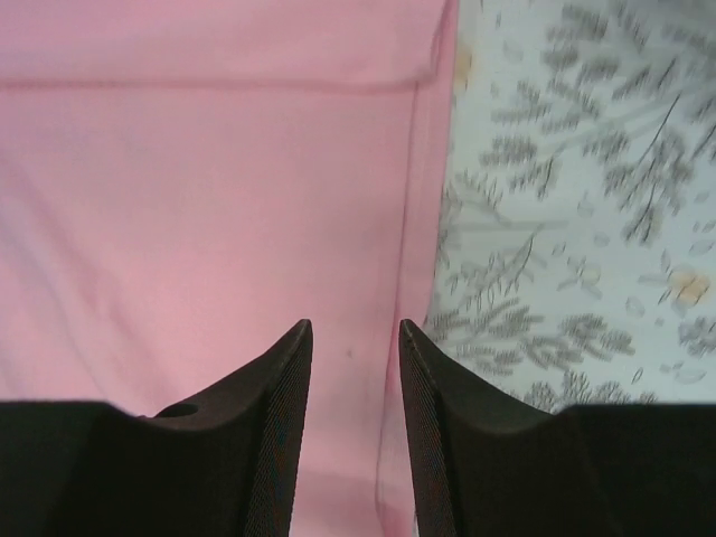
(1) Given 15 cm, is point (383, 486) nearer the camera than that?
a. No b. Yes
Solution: a
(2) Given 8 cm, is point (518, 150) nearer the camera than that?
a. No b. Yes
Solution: a
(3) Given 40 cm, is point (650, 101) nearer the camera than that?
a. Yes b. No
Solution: a
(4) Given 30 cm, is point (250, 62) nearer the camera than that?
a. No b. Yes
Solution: b
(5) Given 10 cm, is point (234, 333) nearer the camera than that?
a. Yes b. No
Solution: b
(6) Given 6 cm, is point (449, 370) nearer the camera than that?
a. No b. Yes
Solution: a
